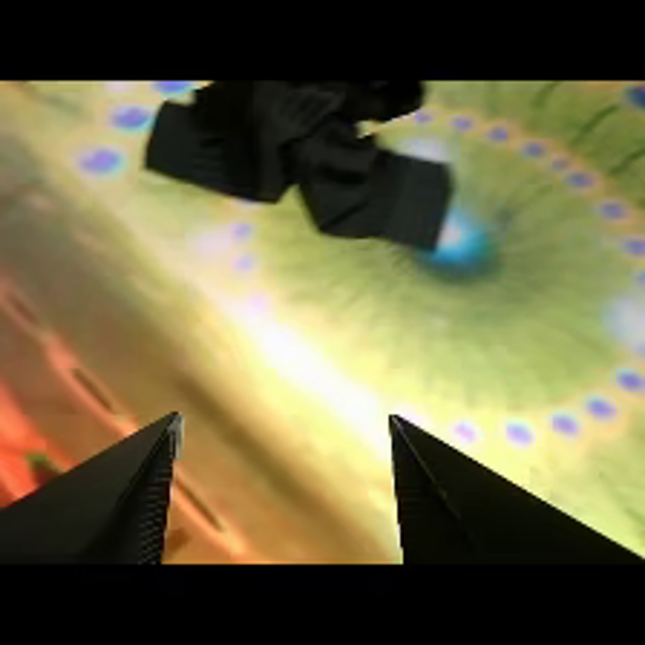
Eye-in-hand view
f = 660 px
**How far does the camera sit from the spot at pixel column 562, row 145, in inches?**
About 24.1 in.

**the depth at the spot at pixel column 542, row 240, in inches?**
About 22.8 in.

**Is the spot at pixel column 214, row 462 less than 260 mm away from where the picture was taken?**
Nope.

